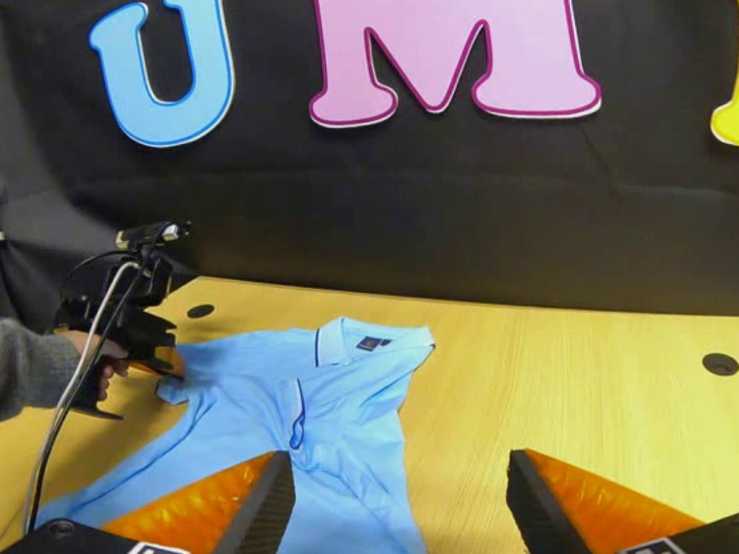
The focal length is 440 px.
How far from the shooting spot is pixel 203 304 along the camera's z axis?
781mm

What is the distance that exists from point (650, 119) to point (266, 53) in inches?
19.62

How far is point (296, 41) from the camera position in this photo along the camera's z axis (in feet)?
1.552

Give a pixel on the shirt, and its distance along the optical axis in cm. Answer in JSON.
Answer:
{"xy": [341, 526], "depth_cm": 30.4}

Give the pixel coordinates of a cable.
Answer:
[43,458]

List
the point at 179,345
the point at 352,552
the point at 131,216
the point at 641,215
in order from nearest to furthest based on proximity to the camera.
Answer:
the point at 352,552, the point at 641,215, the point at 179,345, the point at 131,216

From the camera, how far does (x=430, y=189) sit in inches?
21.93

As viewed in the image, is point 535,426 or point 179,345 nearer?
point 535,426

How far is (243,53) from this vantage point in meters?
0.502

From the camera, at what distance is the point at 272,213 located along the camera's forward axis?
0.683 metres

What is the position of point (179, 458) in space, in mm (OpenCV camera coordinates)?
(-211, 224, 396)

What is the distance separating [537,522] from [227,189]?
2.268ft

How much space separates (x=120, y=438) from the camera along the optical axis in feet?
1.415

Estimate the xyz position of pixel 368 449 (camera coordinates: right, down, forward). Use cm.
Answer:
(-0.3, 19.1, 38.8)

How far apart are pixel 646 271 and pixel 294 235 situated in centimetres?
54.7

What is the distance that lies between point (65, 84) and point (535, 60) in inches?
32.55

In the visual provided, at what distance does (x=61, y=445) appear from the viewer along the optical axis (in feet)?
1.348

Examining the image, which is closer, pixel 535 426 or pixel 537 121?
pixel 535 426

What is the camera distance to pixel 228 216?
719 millimetres
